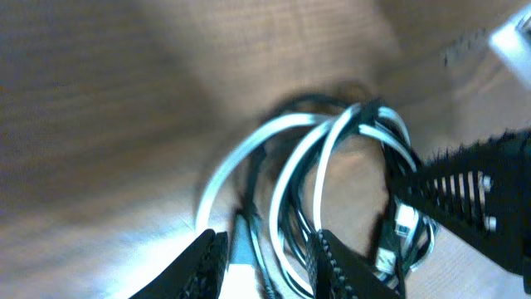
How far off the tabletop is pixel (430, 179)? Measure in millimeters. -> around 36 mm
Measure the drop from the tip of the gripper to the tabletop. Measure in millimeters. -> around 59 mm
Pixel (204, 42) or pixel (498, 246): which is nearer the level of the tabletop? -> pixel (204, 42)
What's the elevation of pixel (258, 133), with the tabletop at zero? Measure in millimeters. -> around 0 mm
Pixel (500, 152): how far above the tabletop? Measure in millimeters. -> around 76 mm
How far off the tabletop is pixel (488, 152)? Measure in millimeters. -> around 71 mm
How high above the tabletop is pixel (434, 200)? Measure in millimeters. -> around 37 mm
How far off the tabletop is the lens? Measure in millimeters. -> around 146 mm
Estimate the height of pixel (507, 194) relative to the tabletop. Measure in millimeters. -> around 76 mm
